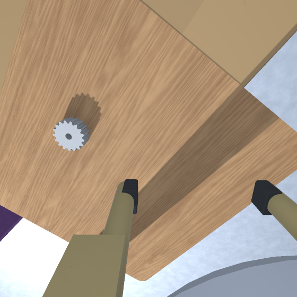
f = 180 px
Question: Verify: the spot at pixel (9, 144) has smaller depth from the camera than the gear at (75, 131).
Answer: No

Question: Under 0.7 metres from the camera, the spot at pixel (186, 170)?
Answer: Yes

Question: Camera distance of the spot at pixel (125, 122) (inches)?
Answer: 11.0 inches

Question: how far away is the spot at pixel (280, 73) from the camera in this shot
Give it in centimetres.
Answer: 91.1 centimetres

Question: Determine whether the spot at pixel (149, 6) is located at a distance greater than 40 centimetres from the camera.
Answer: No

